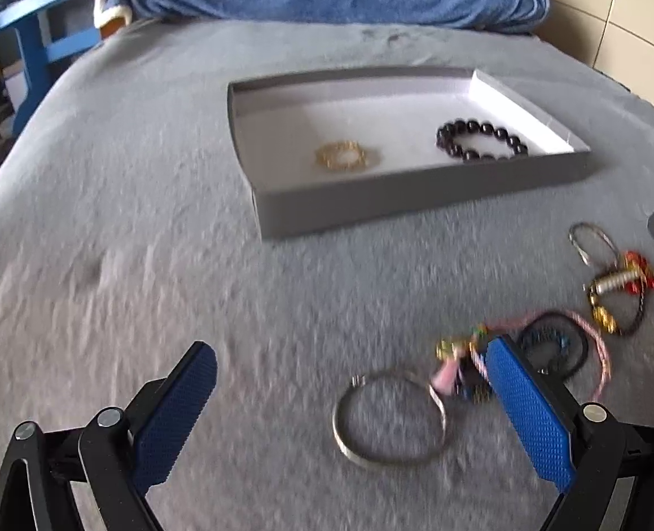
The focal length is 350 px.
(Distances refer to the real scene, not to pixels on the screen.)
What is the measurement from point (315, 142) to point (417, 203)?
4.39 inches

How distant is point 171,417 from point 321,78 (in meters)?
0.325

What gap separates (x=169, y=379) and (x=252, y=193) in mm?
111

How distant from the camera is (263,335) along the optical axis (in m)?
0.162

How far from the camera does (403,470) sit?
11.9 centimetres

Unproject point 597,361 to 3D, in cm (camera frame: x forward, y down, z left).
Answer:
(14.3, 5.5, -14.6)

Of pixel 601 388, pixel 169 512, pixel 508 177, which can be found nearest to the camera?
pixel 169 512

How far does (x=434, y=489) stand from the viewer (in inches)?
4.44

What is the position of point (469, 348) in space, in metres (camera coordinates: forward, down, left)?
(0.146, 0.039, -0.064)

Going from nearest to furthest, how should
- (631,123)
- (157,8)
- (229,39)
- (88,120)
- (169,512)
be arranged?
1. (169,512)
2. (88,120)
3. (631,123)
4. (229,39)
5. (157,8)

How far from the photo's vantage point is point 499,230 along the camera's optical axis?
21.0cm

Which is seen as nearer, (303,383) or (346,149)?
(303,383)

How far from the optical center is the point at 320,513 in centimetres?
10.8

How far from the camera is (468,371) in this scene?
144mm

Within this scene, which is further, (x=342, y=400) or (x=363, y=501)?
(x=342, y=400)

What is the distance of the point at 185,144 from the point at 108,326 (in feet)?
0.598

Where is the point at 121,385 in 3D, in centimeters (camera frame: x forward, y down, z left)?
(13.9, 5.8, 9.9)

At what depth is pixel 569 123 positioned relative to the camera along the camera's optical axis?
355mm

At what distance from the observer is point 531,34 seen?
32.52 inches

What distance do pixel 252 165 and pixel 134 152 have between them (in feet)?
0.409

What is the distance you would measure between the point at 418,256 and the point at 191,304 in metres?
0.128

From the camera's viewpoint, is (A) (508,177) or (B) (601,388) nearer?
(B) (601,388)

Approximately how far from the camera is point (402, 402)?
140mm
